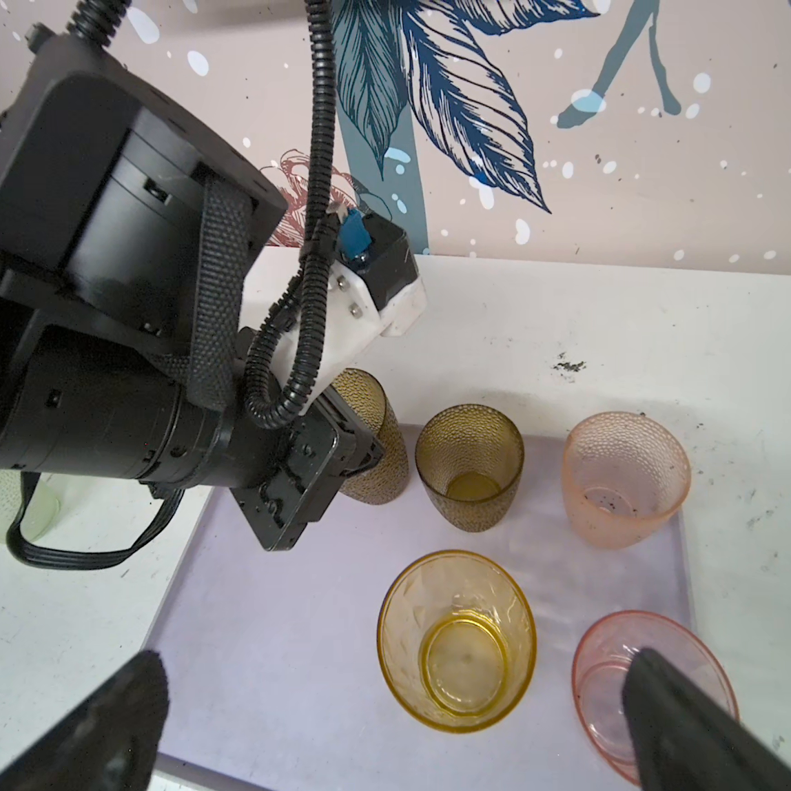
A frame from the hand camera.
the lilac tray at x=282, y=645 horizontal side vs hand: Left
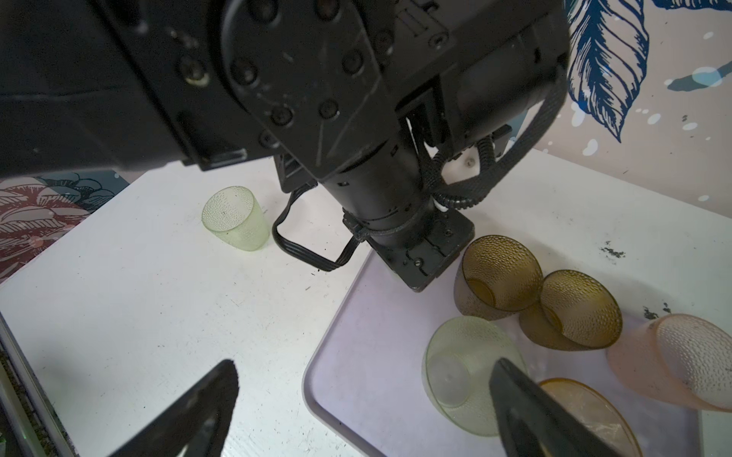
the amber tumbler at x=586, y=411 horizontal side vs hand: Right
